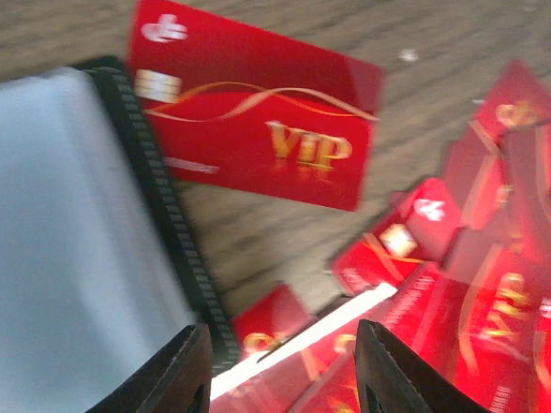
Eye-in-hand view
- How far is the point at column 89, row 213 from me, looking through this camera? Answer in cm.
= 10.0
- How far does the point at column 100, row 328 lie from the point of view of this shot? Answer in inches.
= 4.0
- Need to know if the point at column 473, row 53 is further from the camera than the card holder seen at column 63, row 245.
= yes
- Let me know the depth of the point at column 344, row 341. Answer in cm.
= 13.1
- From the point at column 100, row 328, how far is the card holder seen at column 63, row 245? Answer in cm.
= 2.5
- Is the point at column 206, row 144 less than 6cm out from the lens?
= no
